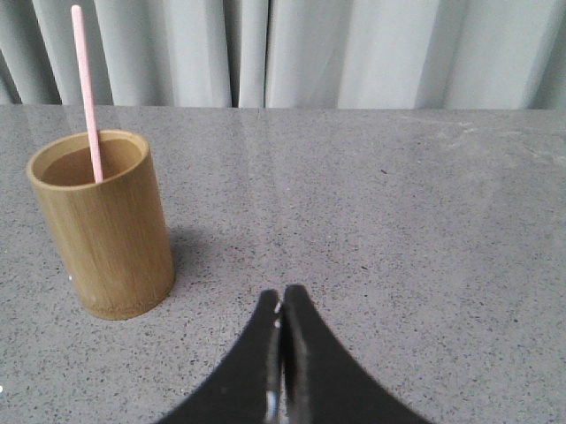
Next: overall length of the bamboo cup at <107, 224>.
around 14.8 centimetres
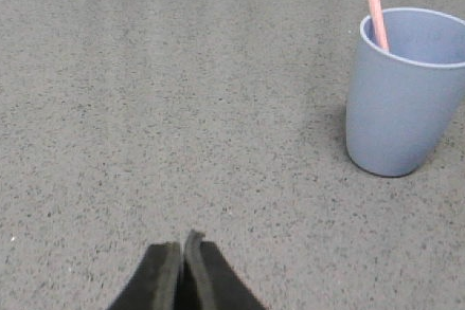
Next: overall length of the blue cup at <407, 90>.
around 11.9 centimetres
